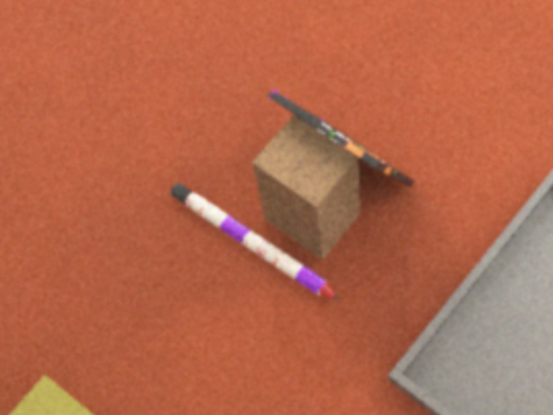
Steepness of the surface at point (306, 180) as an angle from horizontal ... 1°
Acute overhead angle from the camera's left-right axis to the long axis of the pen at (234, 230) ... 37°
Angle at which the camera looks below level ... 66°
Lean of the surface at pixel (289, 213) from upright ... 0°
